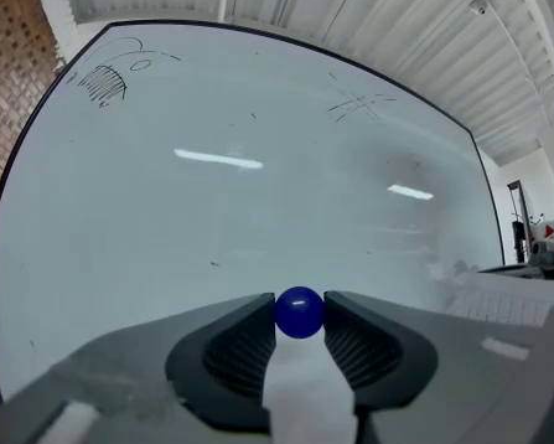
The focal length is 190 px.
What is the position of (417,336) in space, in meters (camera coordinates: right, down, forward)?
(0.043, 0.038, 0.047)

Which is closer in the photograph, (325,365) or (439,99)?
(325,365)

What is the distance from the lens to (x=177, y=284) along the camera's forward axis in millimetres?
177

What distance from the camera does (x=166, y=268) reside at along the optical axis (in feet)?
0.577

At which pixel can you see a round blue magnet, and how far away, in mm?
(300, 313), 101 mm

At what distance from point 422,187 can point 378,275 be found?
0.208 m

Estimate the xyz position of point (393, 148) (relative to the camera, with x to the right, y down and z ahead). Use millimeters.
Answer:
(221, -135, 297)

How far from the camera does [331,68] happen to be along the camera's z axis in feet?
0.946

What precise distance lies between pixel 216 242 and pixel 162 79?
23.8cm

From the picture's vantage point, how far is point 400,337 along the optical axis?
49 millimetres

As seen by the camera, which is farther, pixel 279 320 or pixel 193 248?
pixel 193 248

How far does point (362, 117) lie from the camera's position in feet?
0.940

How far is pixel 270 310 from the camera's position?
0.101 m

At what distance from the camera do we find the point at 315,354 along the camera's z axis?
199 millimetres

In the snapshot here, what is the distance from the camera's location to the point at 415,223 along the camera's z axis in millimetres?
280

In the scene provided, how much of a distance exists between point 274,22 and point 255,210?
4.699ft

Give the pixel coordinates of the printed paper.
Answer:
(512, 304)

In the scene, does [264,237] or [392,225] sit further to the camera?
[392,225]
